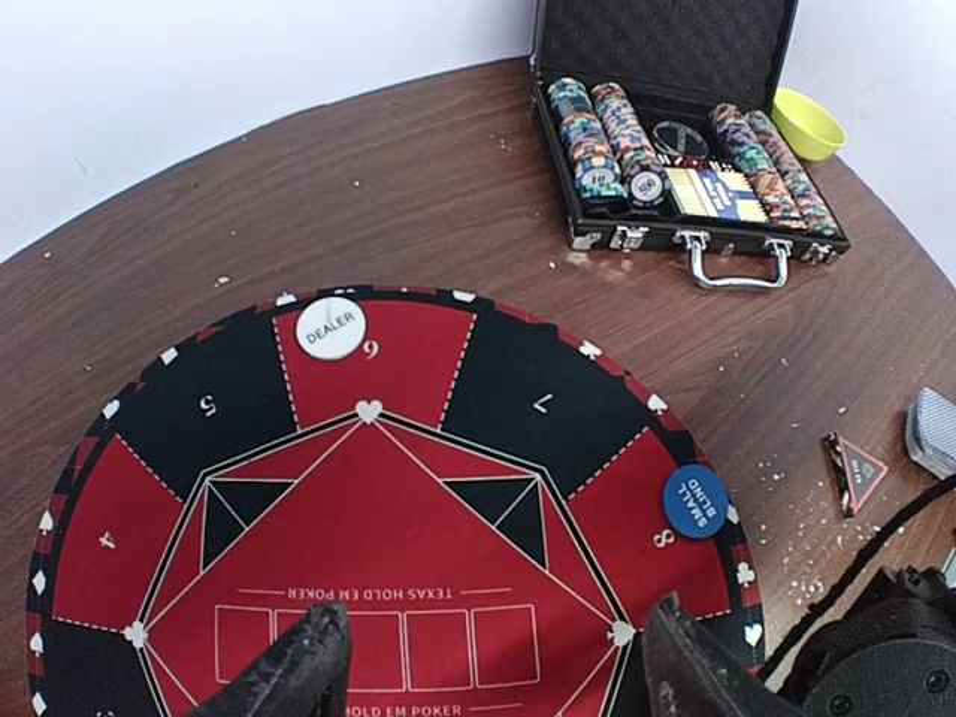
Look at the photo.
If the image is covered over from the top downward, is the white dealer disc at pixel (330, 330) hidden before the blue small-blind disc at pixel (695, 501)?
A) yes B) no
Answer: A) yes
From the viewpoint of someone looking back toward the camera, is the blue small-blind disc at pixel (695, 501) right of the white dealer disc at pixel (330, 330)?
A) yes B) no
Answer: B) no
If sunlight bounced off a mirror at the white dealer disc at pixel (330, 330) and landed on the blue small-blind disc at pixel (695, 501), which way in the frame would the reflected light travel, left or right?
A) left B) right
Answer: B) right
